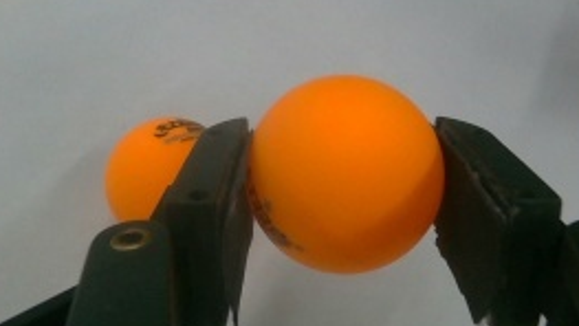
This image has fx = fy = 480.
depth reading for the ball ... 7.1 cm
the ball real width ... 3.2 cm
